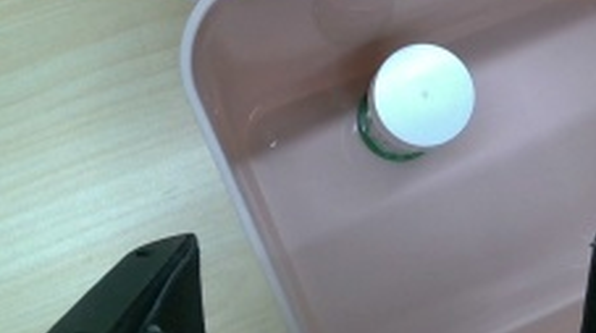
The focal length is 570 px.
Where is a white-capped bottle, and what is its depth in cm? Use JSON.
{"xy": [421, 98], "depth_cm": 22.2}
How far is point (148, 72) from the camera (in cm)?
26.4
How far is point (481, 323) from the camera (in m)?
0.279
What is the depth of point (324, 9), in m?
0.189
